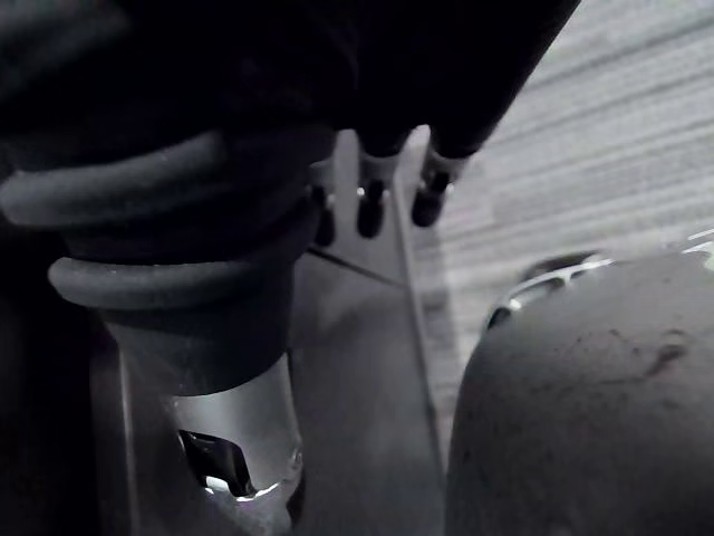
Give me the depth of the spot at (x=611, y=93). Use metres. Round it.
0.48 m

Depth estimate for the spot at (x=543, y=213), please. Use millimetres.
507 mm

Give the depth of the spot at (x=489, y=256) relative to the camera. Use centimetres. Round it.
54 cm

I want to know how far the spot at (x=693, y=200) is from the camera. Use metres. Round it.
0.43 m

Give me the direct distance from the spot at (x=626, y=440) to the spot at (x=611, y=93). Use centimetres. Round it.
60 cm

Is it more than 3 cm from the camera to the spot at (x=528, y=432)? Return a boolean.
true

